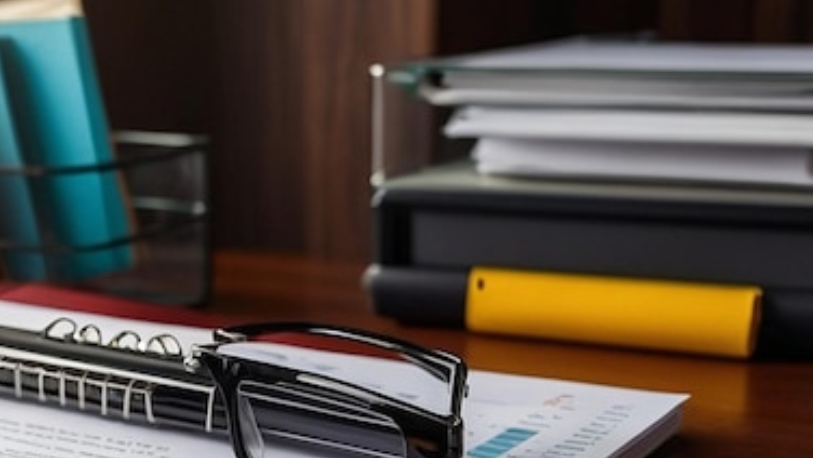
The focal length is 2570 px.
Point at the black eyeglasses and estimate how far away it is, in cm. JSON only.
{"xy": [338, 415], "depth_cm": 66.6}
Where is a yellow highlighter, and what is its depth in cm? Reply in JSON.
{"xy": [615, 310], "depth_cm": 84.7}
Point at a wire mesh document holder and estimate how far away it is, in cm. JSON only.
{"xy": [132, 245], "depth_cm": 91.9}
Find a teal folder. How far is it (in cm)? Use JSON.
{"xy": [33, 132], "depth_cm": 90.8}
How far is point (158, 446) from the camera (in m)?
0.706
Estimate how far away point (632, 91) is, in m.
0.854
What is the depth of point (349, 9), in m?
1.046
